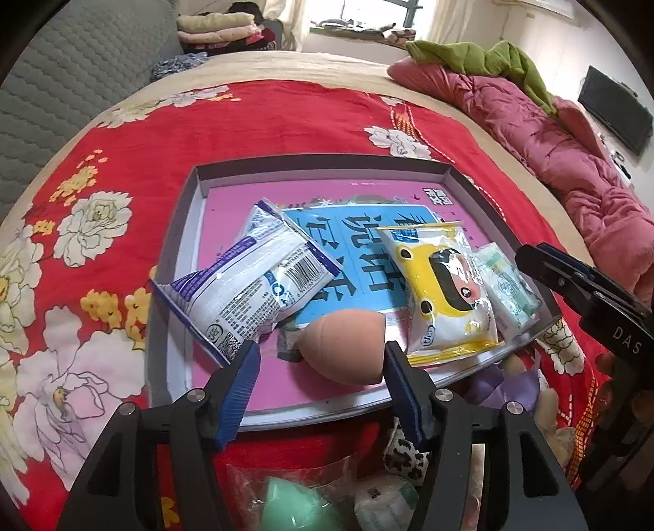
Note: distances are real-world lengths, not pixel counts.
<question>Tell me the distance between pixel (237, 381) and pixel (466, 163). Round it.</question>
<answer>0.45 m</answer>
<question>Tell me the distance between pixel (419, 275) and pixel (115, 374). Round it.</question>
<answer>0.22 m</answer>
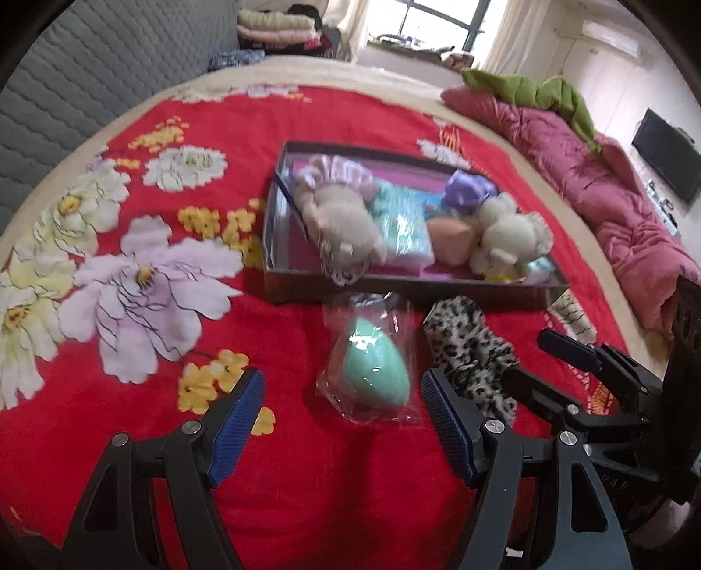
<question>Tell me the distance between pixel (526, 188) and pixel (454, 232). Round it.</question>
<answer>0.45 m</answer>
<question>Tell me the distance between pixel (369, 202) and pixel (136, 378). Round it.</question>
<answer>0.21 m</answer>
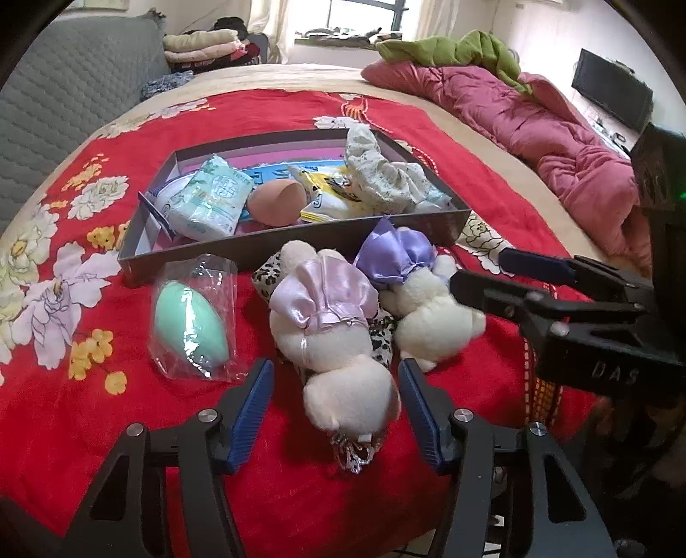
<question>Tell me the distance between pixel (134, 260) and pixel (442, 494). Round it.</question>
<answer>0.25 m</answer>
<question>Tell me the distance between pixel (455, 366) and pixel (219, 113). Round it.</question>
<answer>0.58 m</answer>
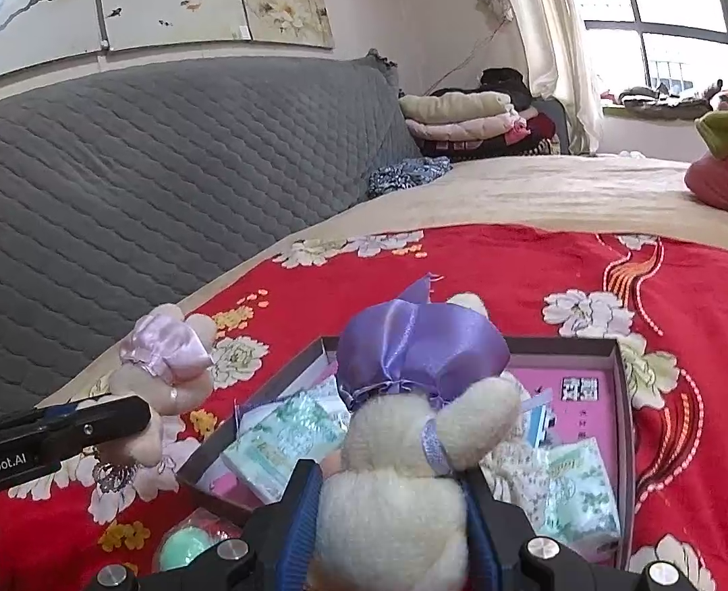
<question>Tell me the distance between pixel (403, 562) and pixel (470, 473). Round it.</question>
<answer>0.03 m</answer>
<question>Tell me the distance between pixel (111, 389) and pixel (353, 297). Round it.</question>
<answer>0.40 m</answer>
